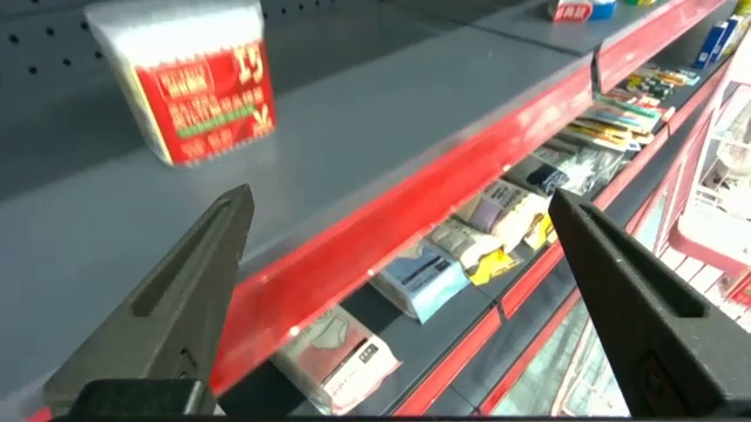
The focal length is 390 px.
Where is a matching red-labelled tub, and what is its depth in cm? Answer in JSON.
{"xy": [188, 76], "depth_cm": 21.8}
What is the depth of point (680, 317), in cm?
8.2
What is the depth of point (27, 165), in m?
0.270
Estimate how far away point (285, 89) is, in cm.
33.5
